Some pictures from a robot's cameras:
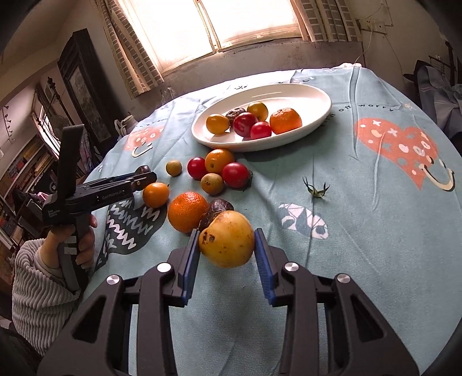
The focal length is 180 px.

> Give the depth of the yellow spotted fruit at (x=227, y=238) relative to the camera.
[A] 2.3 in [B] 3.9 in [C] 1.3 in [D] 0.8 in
B
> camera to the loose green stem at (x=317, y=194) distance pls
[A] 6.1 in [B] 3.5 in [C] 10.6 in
A
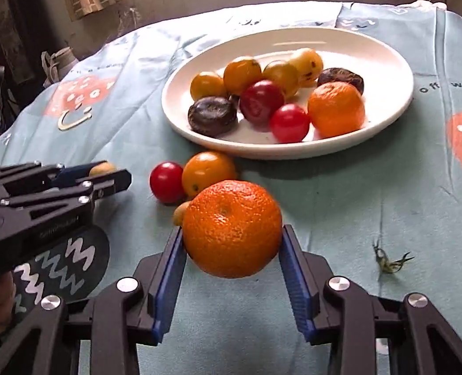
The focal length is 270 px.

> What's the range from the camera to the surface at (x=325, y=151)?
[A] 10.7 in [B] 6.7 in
B
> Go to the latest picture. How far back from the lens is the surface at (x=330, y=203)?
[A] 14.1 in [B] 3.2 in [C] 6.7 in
C
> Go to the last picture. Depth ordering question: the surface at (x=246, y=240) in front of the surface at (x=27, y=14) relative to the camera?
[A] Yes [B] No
A
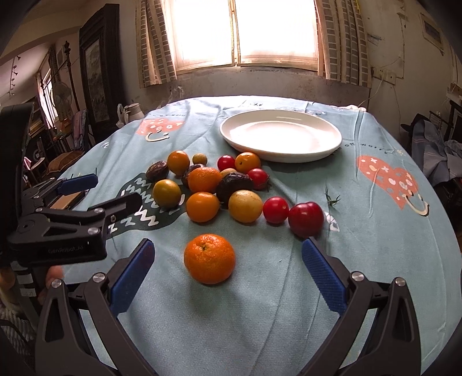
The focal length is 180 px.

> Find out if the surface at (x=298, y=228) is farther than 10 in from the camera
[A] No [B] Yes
A
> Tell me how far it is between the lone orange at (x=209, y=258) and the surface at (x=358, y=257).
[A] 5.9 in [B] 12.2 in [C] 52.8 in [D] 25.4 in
A
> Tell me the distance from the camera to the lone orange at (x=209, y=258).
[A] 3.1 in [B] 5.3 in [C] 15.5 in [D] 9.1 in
B
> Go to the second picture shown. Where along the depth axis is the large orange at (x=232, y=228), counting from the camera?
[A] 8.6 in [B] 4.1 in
B
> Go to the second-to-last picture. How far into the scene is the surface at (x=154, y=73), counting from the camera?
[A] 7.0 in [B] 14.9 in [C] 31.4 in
B
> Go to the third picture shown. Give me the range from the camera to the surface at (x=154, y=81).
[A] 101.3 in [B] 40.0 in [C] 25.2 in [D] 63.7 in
B
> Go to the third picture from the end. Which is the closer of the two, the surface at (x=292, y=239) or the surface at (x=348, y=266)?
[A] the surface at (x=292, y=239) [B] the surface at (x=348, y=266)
B
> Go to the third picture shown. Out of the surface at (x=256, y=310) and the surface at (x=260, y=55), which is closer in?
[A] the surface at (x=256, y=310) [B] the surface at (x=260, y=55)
A
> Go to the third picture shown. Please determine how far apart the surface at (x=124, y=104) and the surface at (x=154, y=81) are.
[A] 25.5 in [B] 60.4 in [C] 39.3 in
A
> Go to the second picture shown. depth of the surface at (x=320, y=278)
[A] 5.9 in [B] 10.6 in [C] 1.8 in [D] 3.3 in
D
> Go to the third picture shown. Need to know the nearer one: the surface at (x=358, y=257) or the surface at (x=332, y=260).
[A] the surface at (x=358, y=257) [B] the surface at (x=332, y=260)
B
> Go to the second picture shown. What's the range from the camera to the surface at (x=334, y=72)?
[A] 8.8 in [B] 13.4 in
A
